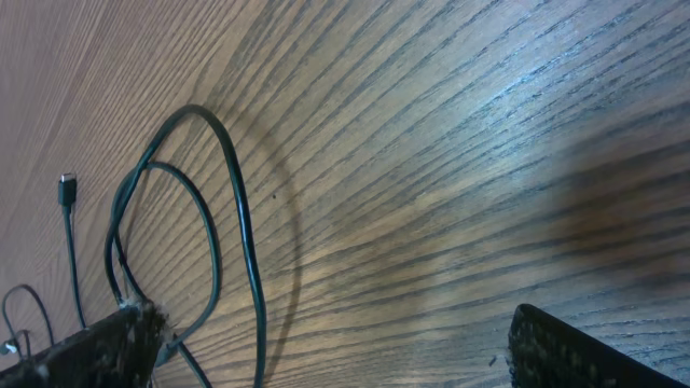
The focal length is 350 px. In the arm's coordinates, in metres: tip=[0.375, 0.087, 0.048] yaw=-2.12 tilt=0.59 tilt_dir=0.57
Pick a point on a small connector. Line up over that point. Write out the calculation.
Small connector: at (68, 179)
Where the gripper would land: (414, 255)
Error right in the image ≈ -0.316 m
Error up in the image ≈ 0.007 m
Image right, in the arm's axes = (cos(yaw), sin(yaw)) = (cos(-2.12), sin(-2.12)) = (-0.522, -0.853)
Image up, in the arm's axes = (-sin(yaw), cos(yaw)) = (0.853, -0.522)
Move = error right × image right + error up × image up = -0.316 × (-0.522, -0.853) + 0.007 × (0.853, -0.522) = (0.171, 0.266) m
Goal = tip + move = (0.375, 0.087) + (0.171, 0.266) = (0.546, 0.353) m
Distance to move = √(0.171² + 0.266²) = 0.316 m
Lined up to begin with (within 0.02 m)? 0.316 ≥ 0.02, so no
